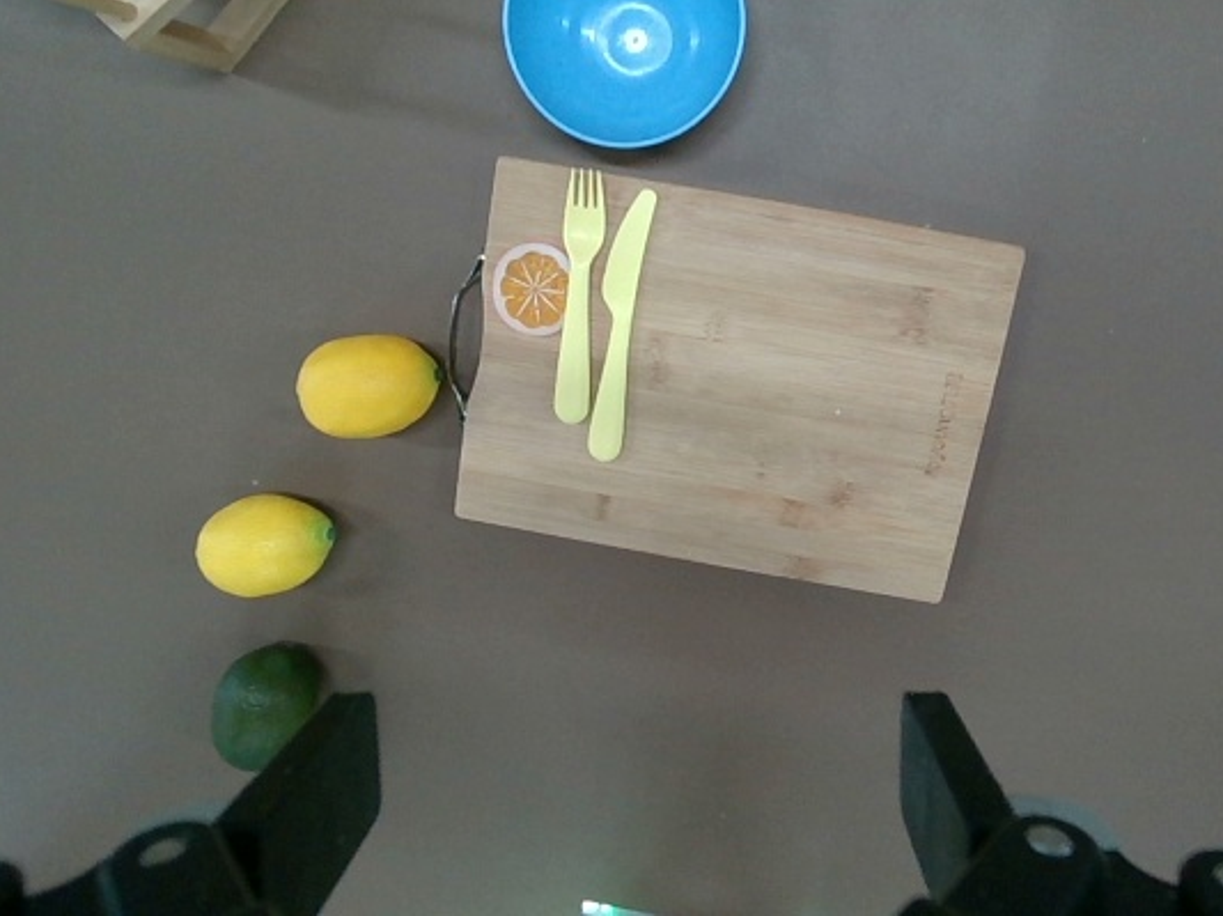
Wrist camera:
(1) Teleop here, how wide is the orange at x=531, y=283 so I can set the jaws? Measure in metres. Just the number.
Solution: 0.045
